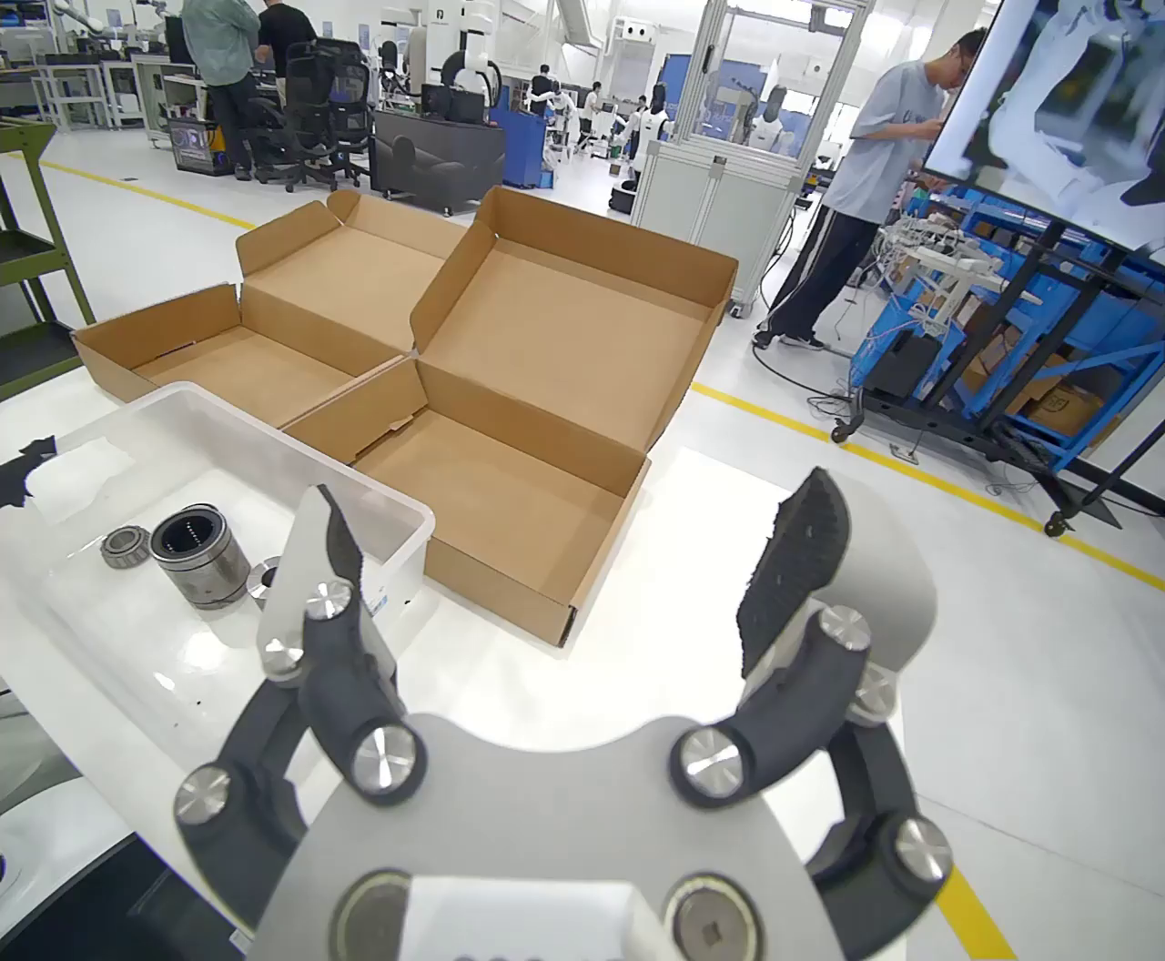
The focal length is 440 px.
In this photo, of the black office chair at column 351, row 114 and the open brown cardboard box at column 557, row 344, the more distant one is the black office chair.
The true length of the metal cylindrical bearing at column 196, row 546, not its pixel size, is 82 mm.
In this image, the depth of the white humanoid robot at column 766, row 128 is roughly 2385 mm.
